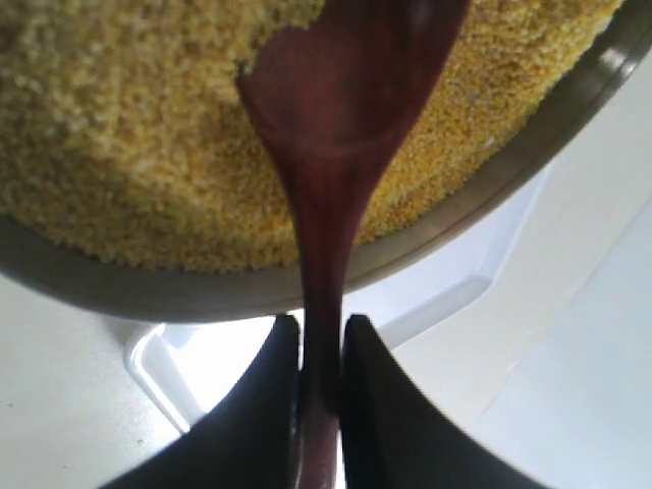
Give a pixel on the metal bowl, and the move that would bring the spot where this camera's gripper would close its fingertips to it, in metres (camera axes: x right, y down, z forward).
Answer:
(204, 290), offset (-0.027, -0.016, -0.005)

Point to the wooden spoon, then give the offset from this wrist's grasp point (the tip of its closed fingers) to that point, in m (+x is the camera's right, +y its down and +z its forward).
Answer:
[341,113], offset (0.004, -0.052, -0.026)

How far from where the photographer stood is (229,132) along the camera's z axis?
0.320ft

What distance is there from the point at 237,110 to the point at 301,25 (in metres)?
0.02

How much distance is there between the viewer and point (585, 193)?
41.9cm

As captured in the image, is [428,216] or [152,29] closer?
[152,29]

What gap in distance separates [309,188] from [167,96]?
0.099 feet

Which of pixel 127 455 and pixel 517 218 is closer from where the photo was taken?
pixel 127 455

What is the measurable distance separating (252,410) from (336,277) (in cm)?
3.3

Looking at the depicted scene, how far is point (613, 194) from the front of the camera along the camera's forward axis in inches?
18.25

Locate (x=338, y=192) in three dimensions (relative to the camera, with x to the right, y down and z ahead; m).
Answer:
(0.003, -0.006, 0.097)

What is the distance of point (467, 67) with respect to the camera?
0.12m

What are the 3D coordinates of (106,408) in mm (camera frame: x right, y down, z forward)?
(-109, 93, 253)

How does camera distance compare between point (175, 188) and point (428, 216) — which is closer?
point (175, 188)

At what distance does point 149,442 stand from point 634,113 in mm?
388

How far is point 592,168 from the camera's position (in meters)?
0.39

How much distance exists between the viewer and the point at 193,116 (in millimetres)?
90

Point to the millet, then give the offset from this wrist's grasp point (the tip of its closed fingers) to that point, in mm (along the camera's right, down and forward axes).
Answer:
[121,153], offset (-34, -44, -35)

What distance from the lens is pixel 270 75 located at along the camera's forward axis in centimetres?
9.1

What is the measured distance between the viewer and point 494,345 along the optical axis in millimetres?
641
